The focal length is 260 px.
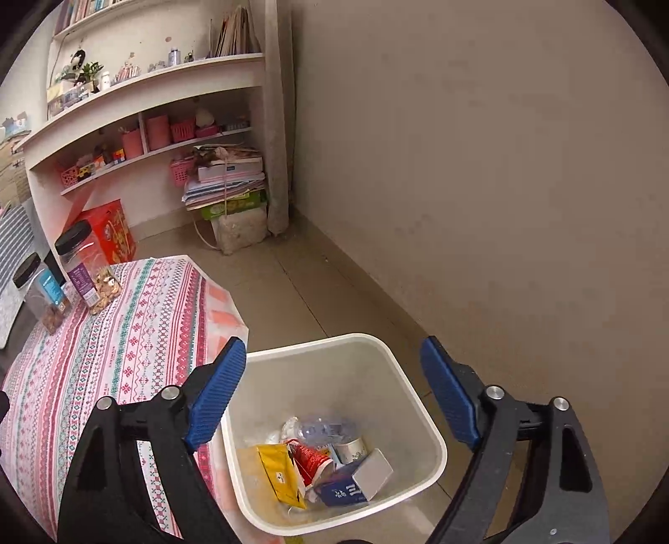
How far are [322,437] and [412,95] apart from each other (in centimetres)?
68.6

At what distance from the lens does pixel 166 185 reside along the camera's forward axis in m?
1.04

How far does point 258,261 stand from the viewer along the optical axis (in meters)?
0.93

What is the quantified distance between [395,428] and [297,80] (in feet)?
3.45

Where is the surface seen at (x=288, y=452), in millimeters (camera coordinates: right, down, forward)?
(-72, 280, 327)

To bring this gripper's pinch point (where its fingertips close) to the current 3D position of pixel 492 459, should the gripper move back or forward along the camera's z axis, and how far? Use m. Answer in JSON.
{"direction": "back", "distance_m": 0.087}

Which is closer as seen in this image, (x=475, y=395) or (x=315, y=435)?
(x=475, y=395)

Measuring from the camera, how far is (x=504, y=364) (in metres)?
0.39

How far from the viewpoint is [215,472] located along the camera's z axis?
195 millimetres

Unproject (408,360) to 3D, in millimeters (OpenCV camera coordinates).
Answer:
(184, 220, 602)

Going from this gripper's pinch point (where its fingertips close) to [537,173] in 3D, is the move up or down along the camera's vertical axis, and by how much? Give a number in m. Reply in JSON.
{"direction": "up", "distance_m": 0.180}

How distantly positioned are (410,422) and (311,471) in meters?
0.19

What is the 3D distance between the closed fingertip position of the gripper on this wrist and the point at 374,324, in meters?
0.59

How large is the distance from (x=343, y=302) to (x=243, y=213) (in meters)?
0.51

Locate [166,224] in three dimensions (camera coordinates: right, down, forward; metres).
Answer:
(-0.890, -0.255, 1.138)

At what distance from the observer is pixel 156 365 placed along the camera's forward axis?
288mm

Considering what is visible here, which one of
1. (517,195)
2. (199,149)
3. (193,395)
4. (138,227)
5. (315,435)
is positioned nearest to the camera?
(193,395)

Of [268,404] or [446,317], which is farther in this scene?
[446,317]

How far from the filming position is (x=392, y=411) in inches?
12.16

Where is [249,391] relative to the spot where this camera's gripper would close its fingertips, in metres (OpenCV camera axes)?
(-0.119, 0.127, 0.189)

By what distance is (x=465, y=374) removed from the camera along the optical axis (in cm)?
7.9

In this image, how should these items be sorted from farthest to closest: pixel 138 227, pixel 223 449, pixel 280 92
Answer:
pixel 138 227 > pixel 280 92 > pixel 223 449

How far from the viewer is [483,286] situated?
0.41 m

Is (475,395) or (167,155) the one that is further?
(167,155)

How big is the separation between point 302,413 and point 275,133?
2.777 ft

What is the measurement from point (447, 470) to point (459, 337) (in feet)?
0.98

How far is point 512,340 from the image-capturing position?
1.215 ft
